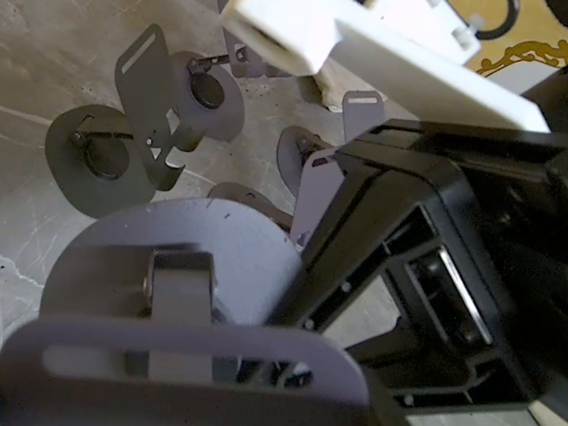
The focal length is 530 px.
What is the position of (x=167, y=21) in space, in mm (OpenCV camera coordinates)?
(-105, -163, 460)

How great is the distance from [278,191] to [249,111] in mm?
74

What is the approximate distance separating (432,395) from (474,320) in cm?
2.3

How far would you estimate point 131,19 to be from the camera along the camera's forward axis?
431mm

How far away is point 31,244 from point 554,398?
0.257 metres

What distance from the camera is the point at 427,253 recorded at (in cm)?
15.8

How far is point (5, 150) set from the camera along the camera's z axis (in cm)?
31.0

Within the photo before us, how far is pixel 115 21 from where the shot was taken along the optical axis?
1.368ft

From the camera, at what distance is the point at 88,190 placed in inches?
13.43

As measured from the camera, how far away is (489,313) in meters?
0.160

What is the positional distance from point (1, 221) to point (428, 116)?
0.797 ft

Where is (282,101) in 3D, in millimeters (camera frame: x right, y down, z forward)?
(-3, -102, 523)

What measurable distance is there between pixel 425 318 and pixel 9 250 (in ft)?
0.757

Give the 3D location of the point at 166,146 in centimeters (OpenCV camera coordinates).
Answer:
(-7.4, -3.9, 32.9)

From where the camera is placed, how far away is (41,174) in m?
0.322

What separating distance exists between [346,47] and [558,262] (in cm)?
6.7

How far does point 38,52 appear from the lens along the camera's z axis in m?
0.352

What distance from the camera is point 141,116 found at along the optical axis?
11.85 inches
